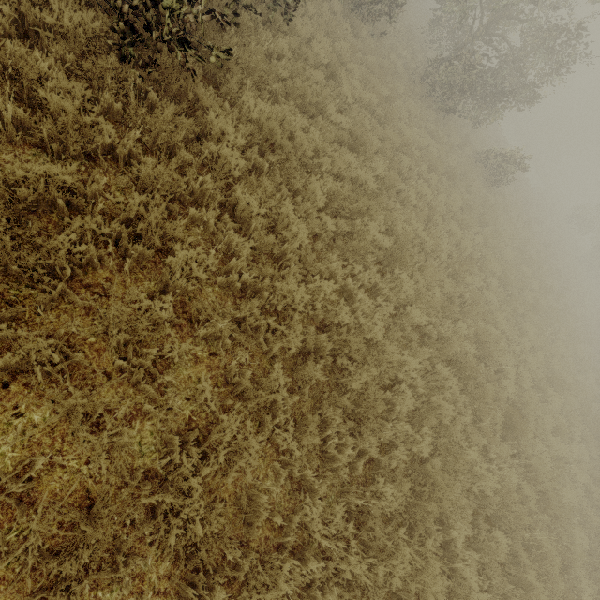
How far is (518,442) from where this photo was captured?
7492 mm

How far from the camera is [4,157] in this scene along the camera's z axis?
3203mm

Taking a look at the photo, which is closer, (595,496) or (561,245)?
(595,496)

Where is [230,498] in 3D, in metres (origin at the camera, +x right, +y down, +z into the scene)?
(-0.78, 2.21, 3.35)

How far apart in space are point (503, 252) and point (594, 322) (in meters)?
17.2

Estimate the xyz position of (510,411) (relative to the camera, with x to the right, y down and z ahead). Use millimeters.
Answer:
(5251, 2772, 7484)

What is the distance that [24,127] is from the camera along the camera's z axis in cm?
335

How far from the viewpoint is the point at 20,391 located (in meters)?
2.63

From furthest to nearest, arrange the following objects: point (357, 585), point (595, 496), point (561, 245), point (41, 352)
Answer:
point (561, 245)
point (595, 496)
point (357, 585)
point (41, 352)

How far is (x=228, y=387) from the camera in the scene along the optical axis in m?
3.80

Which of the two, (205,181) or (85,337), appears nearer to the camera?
(85,337)

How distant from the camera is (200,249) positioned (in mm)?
3787

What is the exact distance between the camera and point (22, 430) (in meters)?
2.55

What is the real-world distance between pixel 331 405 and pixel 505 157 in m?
19.7

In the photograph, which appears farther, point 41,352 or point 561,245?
point 561,245

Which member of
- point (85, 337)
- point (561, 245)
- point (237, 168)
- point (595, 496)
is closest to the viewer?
point (85, 337)

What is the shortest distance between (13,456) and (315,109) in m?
8.72

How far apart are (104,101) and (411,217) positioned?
24.6ft

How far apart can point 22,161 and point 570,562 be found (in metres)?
12.6

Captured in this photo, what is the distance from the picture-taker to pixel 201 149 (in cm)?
493

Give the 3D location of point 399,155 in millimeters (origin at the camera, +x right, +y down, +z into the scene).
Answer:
(3313, -4805, 9953)

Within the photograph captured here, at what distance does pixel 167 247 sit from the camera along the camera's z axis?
400 cm

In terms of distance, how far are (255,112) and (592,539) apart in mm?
13536
